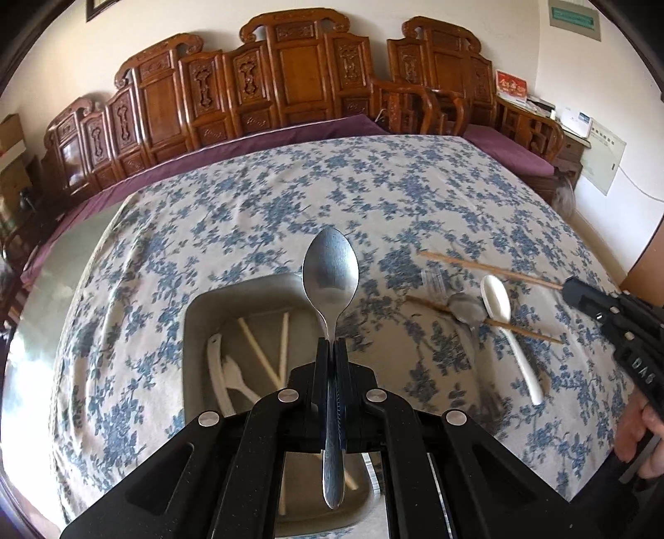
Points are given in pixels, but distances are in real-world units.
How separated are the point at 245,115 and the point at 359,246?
107.8 cm

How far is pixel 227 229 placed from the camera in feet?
1.185

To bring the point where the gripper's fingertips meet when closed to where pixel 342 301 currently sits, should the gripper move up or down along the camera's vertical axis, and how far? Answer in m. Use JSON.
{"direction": "up", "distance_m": 0.025}

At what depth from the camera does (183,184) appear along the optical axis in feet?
1.567

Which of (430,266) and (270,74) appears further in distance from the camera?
(270,74)

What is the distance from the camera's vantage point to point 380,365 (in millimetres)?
222

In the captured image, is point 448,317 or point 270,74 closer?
point 448,317

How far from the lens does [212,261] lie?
0.319 meters

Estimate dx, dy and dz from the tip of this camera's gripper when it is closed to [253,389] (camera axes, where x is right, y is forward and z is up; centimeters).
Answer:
(-7.1, 7.9, -6.2)

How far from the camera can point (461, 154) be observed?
525mm

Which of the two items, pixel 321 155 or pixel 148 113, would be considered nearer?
pixel 321 155

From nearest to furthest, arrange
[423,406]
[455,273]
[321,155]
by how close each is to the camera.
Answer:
1. [423,406]
2. [455,273]
3. [321,155]

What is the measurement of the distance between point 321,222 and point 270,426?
1.034 feet

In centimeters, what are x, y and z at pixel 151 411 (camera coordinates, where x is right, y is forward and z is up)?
(-18.7, 19.0, -13.5)

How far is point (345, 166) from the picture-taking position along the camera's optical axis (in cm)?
47.1

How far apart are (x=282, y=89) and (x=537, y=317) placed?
1264 millimetres

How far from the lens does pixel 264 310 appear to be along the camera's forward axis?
0.835ft

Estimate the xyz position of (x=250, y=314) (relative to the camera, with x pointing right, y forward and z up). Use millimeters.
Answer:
(-84, 253, -33)

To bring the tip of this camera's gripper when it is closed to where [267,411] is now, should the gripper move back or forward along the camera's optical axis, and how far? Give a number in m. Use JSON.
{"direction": "back", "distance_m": 0.061}

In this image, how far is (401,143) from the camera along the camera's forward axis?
1.825ft

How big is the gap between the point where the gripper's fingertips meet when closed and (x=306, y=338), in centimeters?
11.5

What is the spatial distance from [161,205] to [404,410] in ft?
1.886

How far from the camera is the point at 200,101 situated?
86.7 cm

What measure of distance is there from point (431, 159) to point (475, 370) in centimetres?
46.9

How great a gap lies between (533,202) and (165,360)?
0.677 meters

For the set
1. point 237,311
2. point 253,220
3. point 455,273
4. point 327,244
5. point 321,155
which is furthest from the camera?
point 321,155

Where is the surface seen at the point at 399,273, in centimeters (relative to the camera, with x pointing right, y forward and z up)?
(7.9, 29.0, 1.1)
